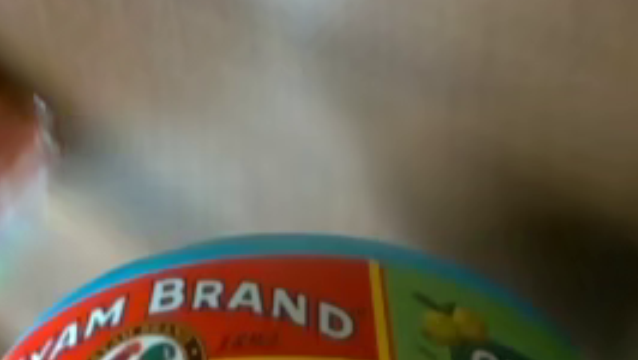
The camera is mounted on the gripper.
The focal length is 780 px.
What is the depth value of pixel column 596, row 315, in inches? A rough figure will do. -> 4 inches
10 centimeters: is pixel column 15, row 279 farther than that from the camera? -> Yes
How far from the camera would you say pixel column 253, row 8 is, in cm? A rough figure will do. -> 9 centimeters
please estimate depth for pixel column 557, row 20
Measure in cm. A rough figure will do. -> 7 centimeters
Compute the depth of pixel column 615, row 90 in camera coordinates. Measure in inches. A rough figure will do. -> 3 inches
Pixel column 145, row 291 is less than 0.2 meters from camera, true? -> Yes
